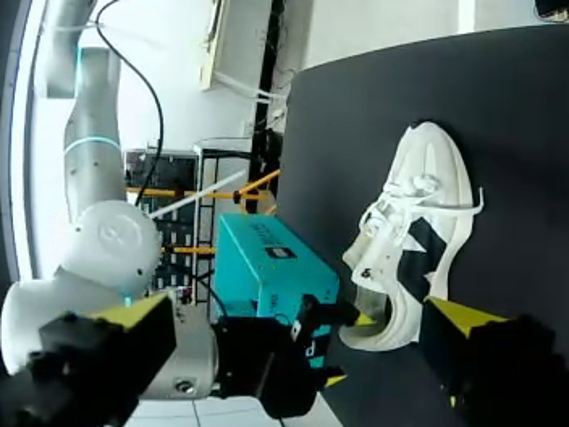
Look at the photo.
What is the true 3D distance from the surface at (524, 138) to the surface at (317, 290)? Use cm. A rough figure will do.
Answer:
44
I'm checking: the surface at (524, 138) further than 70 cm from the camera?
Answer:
no
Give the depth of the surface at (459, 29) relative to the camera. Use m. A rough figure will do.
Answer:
1.12
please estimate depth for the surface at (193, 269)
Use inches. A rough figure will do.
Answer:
120
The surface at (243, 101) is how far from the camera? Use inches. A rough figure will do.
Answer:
128
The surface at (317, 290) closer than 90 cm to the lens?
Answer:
yes
